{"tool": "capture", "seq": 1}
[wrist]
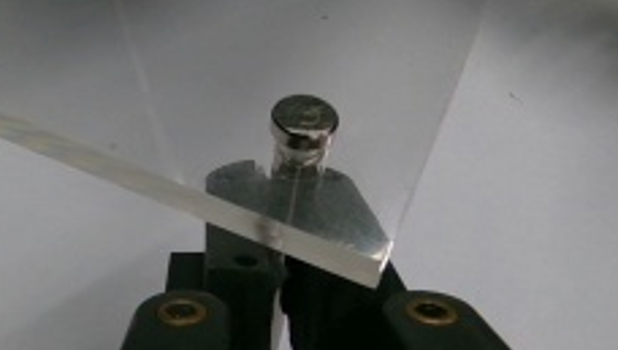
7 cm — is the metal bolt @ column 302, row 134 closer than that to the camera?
No.
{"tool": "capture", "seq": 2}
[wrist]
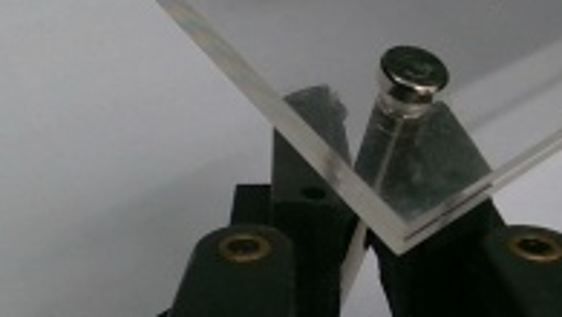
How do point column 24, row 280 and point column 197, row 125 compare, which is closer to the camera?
Point column 24, row 280 is closest.
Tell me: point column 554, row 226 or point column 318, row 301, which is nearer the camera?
Point column 318, row 301 is in front.
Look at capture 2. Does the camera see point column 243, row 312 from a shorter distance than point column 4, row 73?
Yes.
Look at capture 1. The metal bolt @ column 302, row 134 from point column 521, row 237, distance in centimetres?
Best guess: 12.0 cm.
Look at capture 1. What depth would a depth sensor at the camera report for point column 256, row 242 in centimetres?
That's 8.5 cm.
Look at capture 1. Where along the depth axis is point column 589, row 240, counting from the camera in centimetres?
Close to 19.7 cm.
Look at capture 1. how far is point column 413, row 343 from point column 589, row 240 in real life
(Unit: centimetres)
It's about 14.8 cm.
